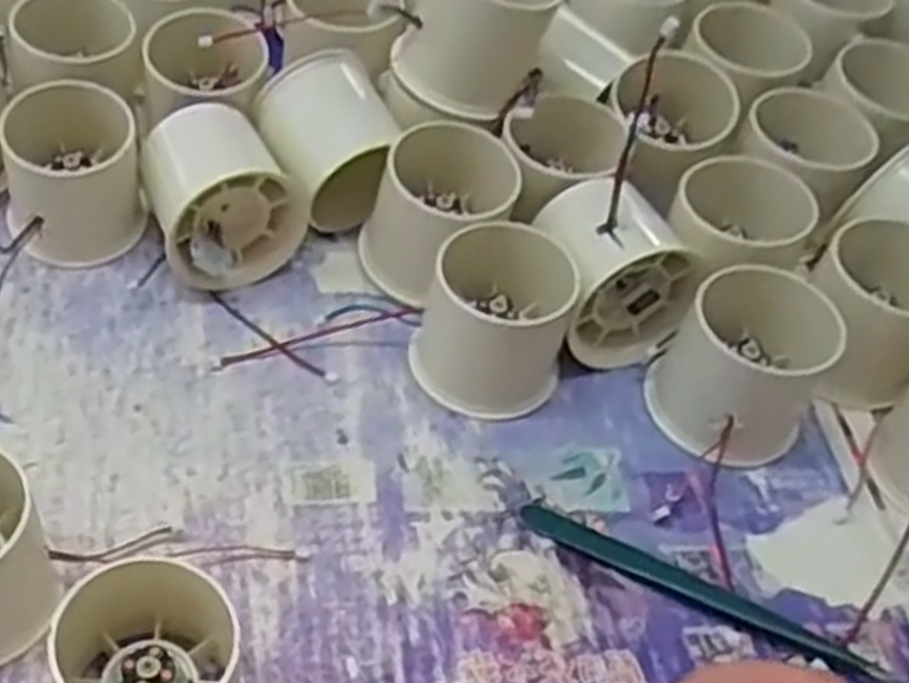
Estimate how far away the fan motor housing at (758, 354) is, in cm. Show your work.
Endpoints: (792, 272), (693, 454)
Physical span ≈ 7.5 cm
Apparent span = sqrt((792 - 693)^2 + (454 - 272)^2) = 207 px
Focal length ≈ 1080 px
Distance = focal length * physical span / apparent span = 1080 * 7.5 / 207 = 39.1 cm
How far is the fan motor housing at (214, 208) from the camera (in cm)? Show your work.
Endpoints: (158, 122), (269, 276)
Physical span ≈ 7.6 cm
Apparent span = sqrt((269 - 158)^2 + (276 - 122)^2) = 190 px
Distance = focal length * physical span / apparent span = 1080 * 7.6 / 190 = 43.2 cm
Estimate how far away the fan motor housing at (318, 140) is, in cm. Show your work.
Endpoints: (285, 66), (367, 217)
Physical span ≈ 7.1 cm
Apparent span = sqrt((367 - 285)^2 + (217 - 66)^2) = 172 px
Distance = focal length * physical span / apparent span = 1080 * 7.1 / 172 = 44.6 cm
